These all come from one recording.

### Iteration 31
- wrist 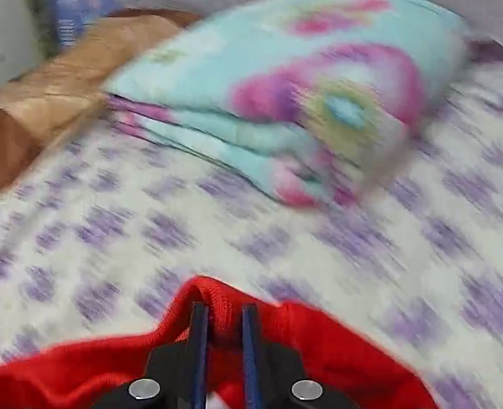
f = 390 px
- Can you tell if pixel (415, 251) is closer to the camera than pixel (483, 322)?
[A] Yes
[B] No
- B

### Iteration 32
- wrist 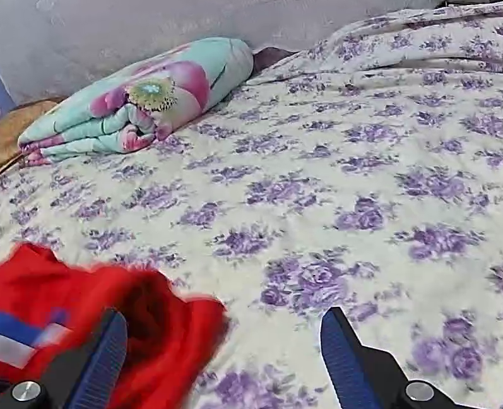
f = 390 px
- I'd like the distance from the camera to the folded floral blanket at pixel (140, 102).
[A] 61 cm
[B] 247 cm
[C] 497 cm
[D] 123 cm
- A
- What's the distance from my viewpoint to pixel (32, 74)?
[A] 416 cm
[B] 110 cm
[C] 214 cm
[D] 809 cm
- B
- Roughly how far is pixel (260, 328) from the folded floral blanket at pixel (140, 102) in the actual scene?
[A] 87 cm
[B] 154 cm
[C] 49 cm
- C
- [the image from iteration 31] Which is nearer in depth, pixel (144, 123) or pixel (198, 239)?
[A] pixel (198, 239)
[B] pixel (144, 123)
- A
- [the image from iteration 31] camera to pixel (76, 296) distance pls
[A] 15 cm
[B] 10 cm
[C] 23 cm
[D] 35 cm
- D
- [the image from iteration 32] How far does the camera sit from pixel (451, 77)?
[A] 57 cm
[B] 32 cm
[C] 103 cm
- A
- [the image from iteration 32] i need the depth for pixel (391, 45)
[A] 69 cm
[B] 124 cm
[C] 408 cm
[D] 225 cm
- A
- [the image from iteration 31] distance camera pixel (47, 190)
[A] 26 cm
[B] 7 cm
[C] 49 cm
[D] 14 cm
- C
